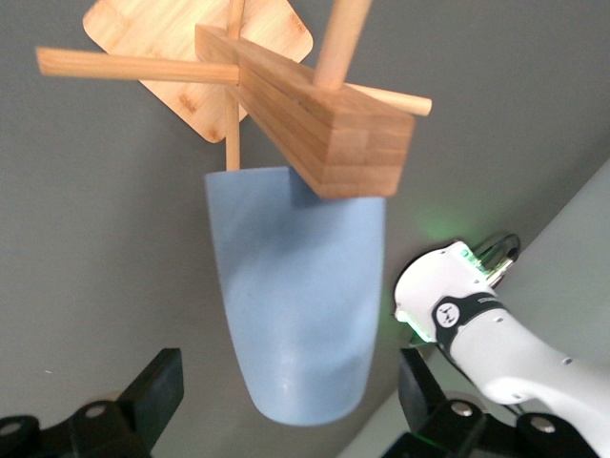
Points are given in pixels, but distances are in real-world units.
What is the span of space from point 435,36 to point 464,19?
1.72 inches

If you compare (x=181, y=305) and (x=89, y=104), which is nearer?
(x=89, y=104)

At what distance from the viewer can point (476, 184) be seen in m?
0.610

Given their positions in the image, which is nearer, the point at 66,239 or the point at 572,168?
the point at 66,239

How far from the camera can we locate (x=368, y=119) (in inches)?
4.16

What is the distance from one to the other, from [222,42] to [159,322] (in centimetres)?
41.5

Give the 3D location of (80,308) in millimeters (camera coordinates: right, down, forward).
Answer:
(-293, 101, 473)

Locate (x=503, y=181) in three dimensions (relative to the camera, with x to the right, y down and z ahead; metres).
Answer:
(0.337, -0.084, 0.630)

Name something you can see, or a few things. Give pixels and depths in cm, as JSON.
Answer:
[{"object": "cup", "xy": [298, 301], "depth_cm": 15.5}]

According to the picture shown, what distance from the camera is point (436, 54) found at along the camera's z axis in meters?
0.464

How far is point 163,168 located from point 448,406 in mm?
392

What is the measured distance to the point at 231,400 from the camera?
67.8 cm

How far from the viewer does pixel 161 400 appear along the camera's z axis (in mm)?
131

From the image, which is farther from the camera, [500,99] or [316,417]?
[500,99]

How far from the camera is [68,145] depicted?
372 millimetres

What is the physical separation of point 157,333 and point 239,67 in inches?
17.98

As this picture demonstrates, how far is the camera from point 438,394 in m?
0.115

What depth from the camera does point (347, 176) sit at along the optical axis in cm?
11.2
